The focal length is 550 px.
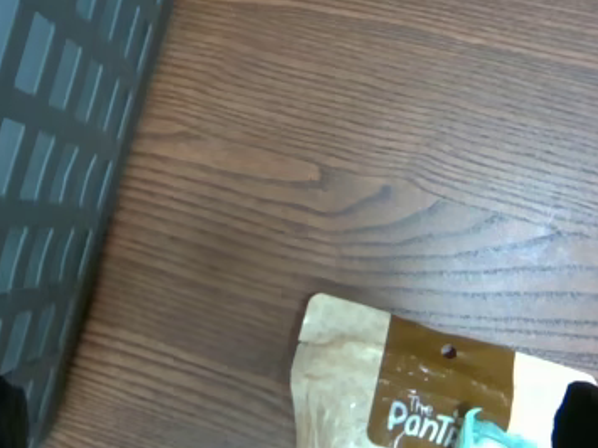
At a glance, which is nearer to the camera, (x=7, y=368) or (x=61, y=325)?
(x=7, y=368)

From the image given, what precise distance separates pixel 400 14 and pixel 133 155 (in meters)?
0.174

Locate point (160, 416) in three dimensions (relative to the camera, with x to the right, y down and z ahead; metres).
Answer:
(-0.079, 0.110, 0.312)

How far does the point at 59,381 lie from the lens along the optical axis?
295 mm

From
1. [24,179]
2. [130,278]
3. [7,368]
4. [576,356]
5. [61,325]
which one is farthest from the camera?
[130,278]

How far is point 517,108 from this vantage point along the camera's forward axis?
0.300m

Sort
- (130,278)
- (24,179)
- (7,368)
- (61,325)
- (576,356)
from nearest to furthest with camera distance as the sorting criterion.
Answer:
1. (24,179)
2. (7,368)
3. (61,325)
4. (576,356)
5. (130,278)

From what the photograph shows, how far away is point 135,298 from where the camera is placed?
1.040ft

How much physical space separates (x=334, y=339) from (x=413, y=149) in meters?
0.113

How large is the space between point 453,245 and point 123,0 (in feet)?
0.671

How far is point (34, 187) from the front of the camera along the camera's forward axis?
203mm

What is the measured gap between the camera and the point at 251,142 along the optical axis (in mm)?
314

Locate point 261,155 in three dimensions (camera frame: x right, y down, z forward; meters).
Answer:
(-0.021, -0.039, 0.313)

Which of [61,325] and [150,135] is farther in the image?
[150,135]

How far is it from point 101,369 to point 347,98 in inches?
8.33

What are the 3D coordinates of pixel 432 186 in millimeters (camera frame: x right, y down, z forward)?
(73, -21, 303)

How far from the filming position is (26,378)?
0.243 metres

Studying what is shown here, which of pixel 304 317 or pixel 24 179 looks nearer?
pixel 24 179

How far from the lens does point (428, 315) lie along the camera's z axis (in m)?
0.300

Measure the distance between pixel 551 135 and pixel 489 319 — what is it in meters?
0.104

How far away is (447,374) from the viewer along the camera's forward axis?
28.2cm

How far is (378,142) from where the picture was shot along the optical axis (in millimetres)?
307

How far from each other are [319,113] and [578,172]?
143mm
